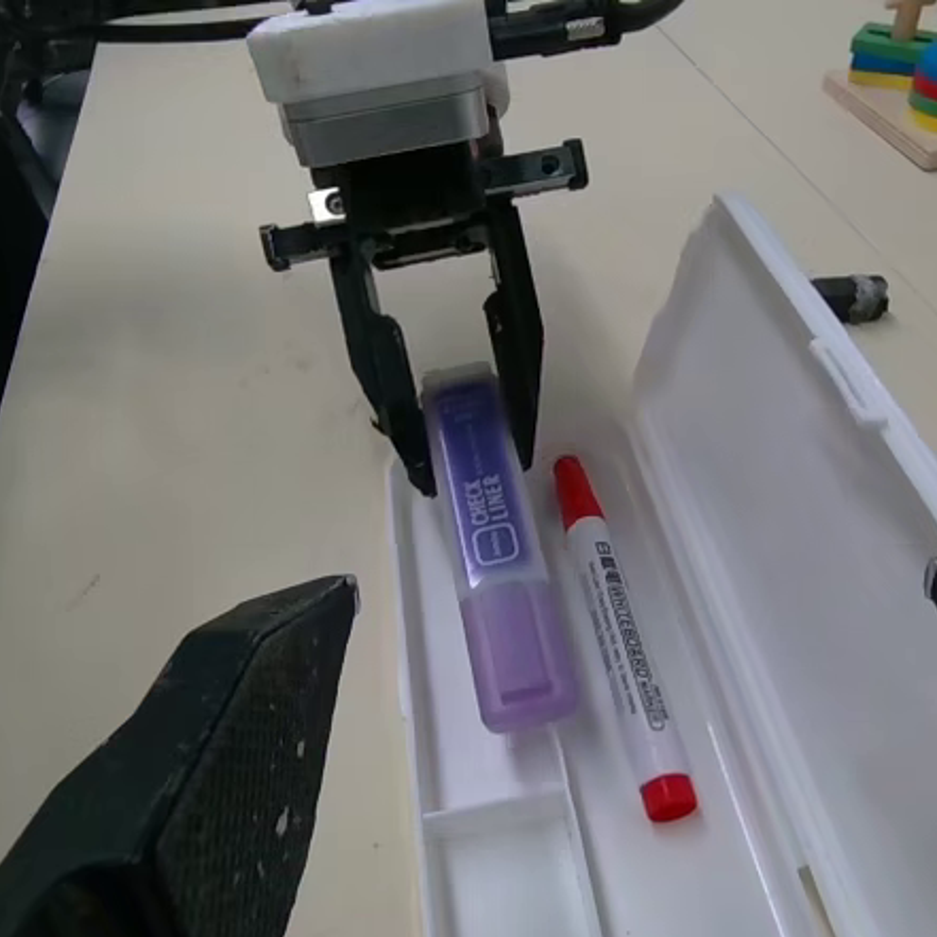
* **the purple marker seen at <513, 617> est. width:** 0.9 inches
